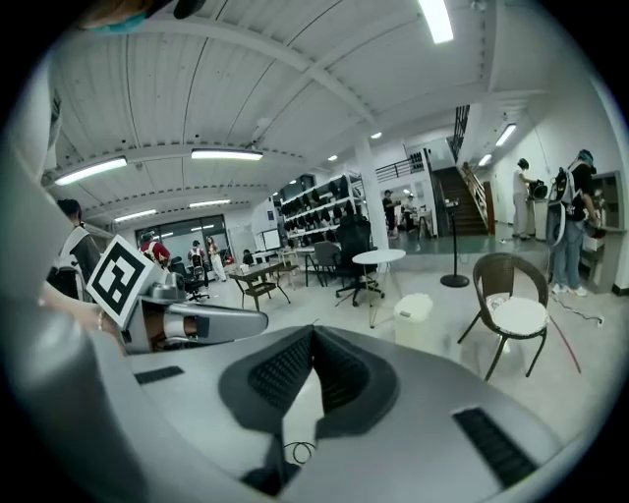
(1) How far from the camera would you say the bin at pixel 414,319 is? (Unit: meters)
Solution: 0.760 meters
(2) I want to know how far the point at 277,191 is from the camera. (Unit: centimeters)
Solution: 472.7 centimeters
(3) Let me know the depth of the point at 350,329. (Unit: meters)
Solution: 1.365 meters
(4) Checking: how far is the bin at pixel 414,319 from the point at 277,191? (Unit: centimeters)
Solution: 507.0 centimeters
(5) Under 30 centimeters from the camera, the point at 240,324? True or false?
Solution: true
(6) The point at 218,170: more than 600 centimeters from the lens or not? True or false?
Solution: false
